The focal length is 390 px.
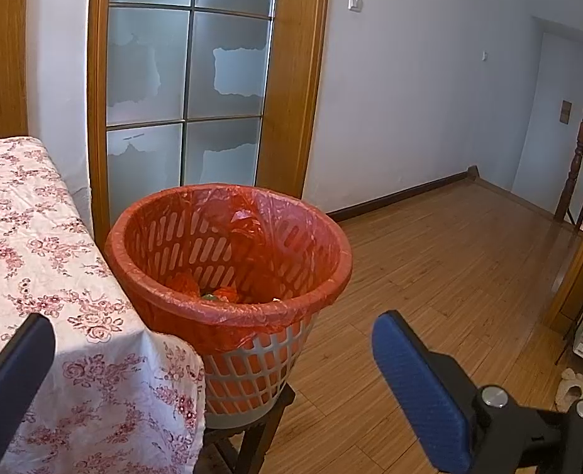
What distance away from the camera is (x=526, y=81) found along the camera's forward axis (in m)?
4.198

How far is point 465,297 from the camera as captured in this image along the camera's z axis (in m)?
1.832

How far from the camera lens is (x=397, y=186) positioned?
2.674 metres

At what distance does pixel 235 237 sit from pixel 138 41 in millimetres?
1187

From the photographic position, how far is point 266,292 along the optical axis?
608mm

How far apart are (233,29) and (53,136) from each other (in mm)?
1001

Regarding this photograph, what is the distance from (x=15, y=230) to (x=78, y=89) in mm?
862

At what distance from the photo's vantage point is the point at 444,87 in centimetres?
259.7

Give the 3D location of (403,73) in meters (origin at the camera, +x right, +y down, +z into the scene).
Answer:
(0.724, -0.969, 2.163)

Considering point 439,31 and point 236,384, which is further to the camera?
point 439,31

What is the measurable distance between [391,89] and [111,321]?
222.2 centimetres

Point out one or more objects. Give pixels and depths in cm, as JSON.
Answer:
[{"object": "trash basket", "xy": [230, 265], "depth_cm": 60.9}]

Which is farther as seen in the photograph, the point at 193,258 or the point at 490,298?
the point at 490,298

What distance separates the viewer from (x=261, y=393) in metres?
0.467

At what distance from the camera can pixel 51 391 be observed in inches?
9.29

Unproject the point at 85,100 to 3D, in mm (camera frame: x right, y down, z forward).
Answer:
(-631, -428, 1030)

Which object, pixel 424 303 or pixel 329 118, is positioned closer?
pixel 424 303

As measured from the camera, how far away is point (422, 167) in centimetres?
283.3
